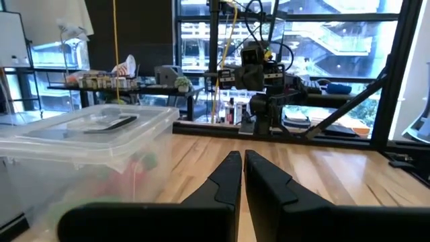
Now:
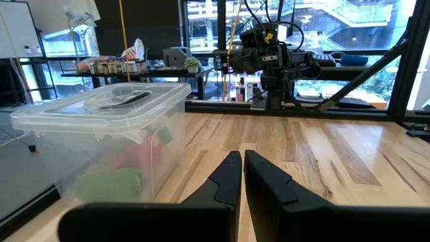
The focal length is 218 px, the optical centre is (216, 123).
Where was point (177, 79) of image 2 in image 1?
[167, 97]
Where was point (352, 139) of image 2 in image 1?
[337, 168]
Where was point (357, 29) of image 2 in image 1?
[341, 58]
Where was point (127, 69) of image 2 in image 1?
[117, 85]
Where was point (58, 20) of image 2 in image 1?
[50, 32]
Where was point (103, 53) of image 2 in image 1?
[94, 67]
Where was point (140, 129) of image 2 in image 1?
[123, 158]
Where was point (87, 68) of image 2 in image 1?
[75, 81]
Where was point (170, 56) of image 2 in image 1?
[162, 74]
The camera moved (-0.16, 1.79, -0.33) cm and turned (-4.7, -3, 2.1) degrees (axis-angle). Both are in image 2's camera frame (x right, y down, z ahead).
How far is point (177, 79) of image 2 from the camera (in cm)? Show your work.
Same point in image 1: (167, 97)
Lens distortion: small
Corrected for the turn = (167, 97) rotated by (4.7, 3, -2.1) degrees = (177, 81)
Disparity in y = 81 - 79 = 2 px, too small to triangulate
Estimated depth ≈ 259.7 cm
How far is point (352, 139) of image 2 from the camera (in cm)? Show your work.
Same point in image 1: (337, 168)
Lens distortion: small
Corrected for the turn = (337, 168) rotated by (4.7, 3, -2.1) degrees = (352, 146)
Disparity in y = 146 - 139 = 7 px, too small to triangulate
Estimated depth ≈ 55.9 cm
